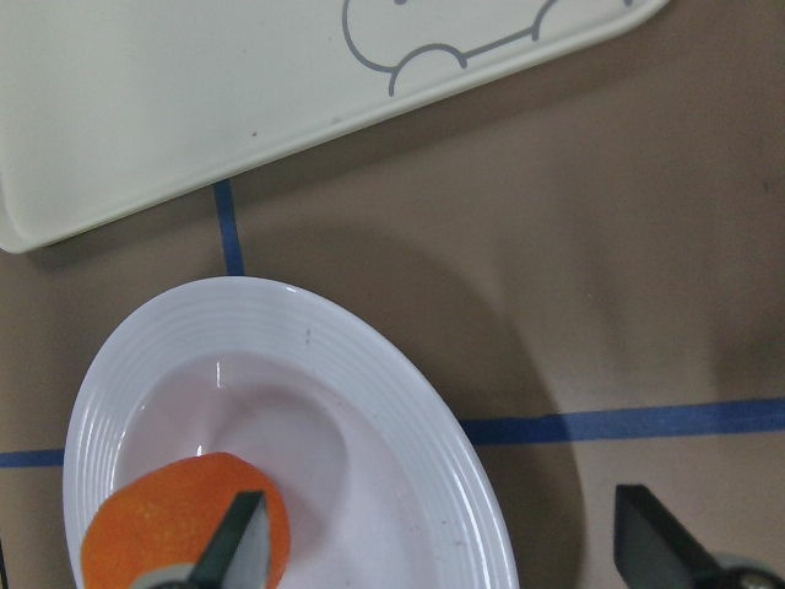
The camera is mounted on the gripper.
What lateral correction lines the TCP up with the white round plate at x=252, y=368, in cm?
left 7.0 cm
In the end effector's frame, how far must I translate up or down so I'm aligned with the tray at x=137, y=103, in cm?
up 13.7 cm
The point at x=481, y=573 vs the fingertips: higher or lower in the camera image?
lower
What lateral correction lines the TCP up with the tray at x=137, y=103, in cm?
left 13.8 cm
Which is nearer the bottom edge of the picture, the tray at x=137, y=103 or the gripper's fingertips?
the gripper's fingertips
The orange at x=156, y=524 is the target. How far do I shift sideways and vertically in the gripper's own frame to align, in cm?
left 9.7 cm and down 2.8 cm
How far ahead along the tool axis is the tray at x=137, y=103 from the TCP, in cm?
13.4 cm
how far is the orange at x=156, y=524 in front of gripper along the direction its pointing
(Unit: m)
0.039 m
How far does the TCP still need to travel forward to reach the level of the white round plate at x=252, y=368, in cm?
7.4 cm
